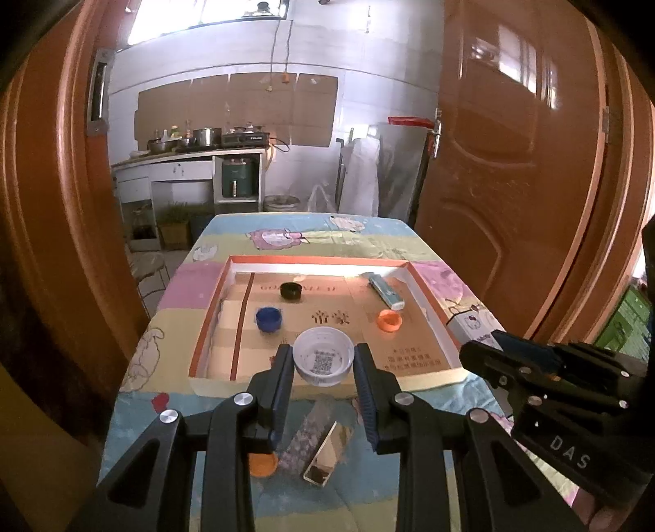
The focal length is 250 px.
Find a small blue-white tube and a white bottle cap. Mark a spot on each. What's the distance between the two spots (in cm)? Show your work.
Small blue-white tube: pixel (385, 290), depth ≈ 36.5 cm
White bottle cap: pixel (323, 357), depth ≈ 11.7 cm
Gap across the image ≈ 9.4 cm
Depth gap = 36.5 − 11.7 = 24.8 cm
Total distance = √(gap across the image² + depth gap²) = √(9.4² + 24.8²) = 26.5 cm
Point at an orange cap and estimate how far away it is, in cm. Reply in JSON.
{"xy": [389, 321], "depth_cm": 31.6}
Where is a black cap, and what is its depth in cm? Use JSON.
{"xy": [290, 291], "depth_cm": 33.7}
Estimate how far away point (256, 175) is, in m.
1.602
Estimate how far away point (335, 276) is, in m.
0.406
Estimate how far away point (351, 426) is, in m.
0.206
